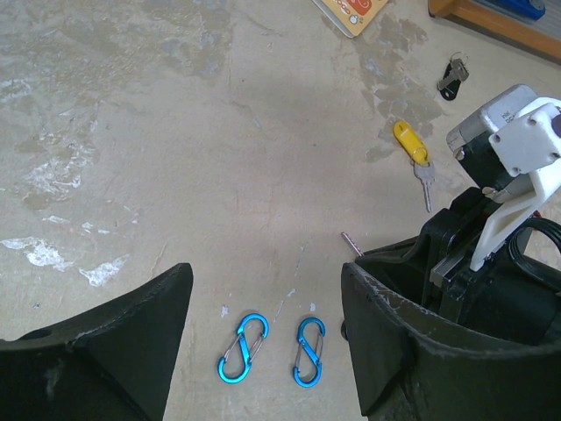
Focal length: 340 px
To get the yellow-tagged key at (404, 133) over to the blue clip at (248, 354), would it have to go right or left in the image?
Left.
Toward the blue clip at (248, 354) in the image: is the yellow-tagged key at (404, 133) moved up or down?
Down.
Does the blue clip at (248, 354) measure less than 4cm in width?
Yes.
